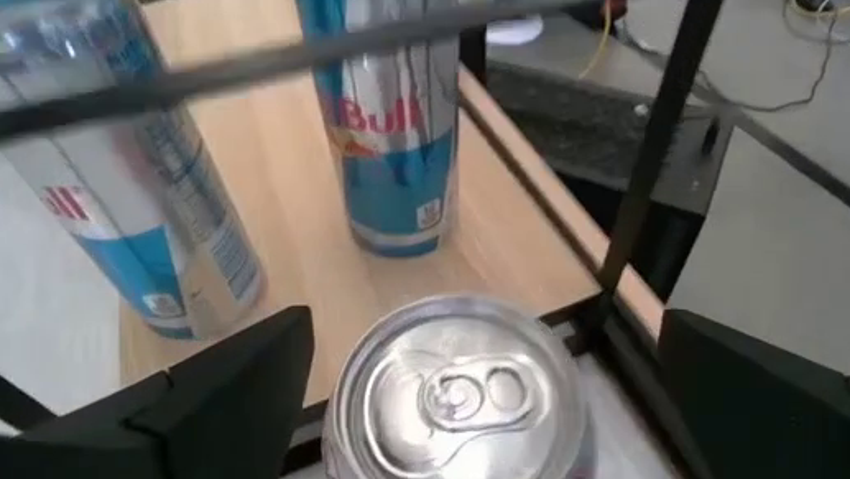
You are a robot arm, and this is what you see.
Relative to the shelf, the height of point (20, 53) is 4.8 in.
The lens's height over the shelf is 7.1 in.
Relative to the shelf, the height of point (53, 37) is 4.9 in.
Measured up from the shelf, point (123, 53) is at 4.5 in.
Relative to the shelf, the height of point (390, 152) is 2.4 in.
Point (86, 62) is 4.6 in above the shelf.
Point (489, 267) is 0.0 in above the shelf.
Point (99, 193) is 3.2 in above the shelf.
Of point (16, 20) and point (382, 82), point (16, 20) is higher.
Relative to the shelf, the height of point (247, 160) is 0.0 in.
